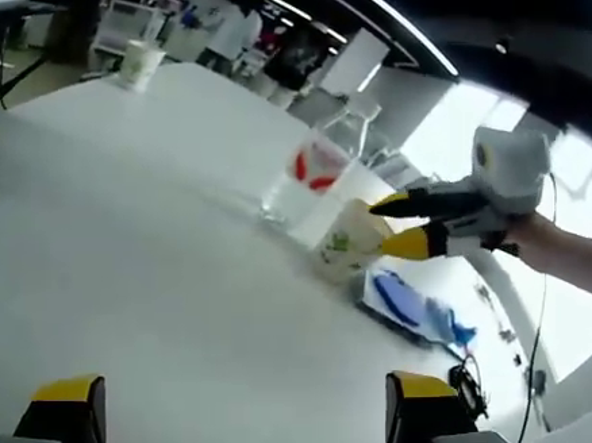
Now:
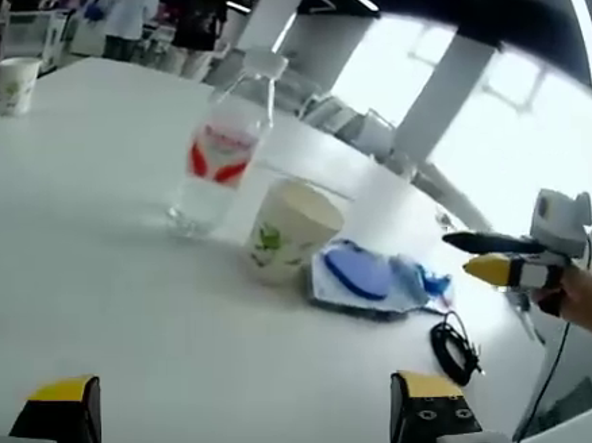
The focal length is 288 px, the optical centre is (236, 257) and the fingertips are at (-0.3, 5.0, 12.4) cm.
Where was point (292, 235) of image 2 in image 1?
[358, 242]
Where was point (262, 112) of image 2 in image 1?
[355, 144]
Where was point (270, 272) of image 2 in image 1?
[334, 271]
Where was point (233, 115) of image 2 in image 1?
[332, 140]
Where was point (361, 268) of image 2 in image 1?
[402, 296]
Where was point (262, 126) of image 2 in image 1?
[354, 154]
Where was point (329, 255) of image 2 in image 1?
[378, 278]
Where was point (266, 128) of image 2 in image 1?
[355, 157]
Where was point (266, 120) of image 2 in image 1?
[357, 150]
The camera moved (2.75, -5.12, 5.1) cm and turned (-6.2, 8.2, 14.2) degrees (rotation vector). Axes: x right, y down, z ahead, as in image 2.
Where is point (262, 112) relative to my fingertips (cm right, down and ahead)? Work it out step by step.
In image 1: (355, 144)
Lens distortion: too large to triangulate
Depth: about 19.6 cm
Right of the camera: about 2.0 cm
Down from the camera: about -10.9 cm
Offset = (right, down, depth) - fingertips = (2.0, -10.9, 19.6) - (-0.3, 5.0, 12.4) = (2.3, -15.9, 7.2) cm
Is that point where the fingertips would close? no
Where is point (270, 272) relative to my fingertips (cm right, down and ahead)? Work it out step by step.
In image 1: (334, 271)
Lens distortion: small
Corrected for the turn = (334, 271) rotated by (6.2, -8.2, -14.2) degrees = (287, 221)
Shift in y = 221 - 272 = -51 px
Pixels from centre = 221 - 257 = -36 px
Depth = (focal length * move down - pixels from centre * move ahead) / shift = (288 * (-5.12) - (-36) * 5.1) / (-51) = (-1474.56 - (-183.6)) / (-51) = -1290.96 / (-51) = 25.3 cm
Right of the camera = (x - centre x) * depth / focal length = (270 - 236) * 25.3 / 288 = 3.0 cm
Down from the camera = (y - centre y) * depth / focal length = (272 - 257) * 25.3 / 288 = 1.3 cm
Offset = (right, down, depth) - fingertips = (3.0, 1.3, 25.3) - (-0.3, 5.0, 12.4) = (3.3, -3.7, 12.9) cm
Is that point where the fingertips would close? no
